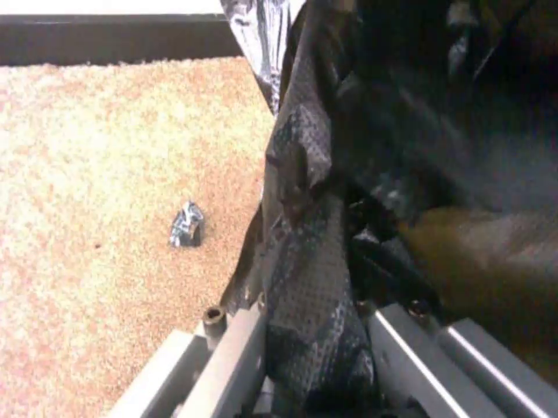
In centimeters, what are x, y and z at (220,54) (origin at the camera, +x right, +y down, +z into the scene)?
(-8.3, -17.2, 40.2)

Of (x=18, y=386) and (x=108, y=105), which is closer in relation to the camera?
(x=18, y=386)

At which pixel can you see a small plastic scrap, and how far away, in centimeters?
(188, 224), 33.4 centimeters

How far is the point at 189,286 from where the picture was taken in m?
0.319

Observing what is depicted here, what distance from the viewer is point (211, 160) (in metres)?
0.364

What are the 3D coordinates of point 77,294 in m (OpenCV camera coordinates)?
(-0.216, 0.064, 0.299)

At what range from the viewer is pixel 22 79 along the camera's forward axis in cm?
35.2

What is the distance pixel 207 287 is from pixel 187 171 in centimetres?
11.4

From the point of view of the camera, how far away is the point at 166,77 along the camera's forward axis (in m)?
0.386

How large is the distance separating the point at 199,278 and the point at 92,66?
0.869 ft

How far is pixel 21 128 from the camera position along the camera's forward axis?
33.5 centimetres

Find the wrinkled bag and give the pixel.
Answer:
(314, 260)

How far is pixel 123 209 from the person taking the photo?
12.93 inches

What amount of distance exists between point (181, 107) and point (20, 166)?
19.0 cm

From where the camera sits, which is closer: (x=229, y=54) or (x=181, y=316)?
(x=181, y=316)

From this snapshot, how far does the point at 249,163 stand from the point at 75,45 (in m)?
0.252

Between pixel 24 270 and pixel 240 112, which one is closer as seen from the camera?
pixel 24 270

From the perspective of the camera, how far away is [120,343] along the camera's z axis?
0.960ft

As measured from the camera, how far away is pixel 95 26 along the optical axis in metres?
0.352
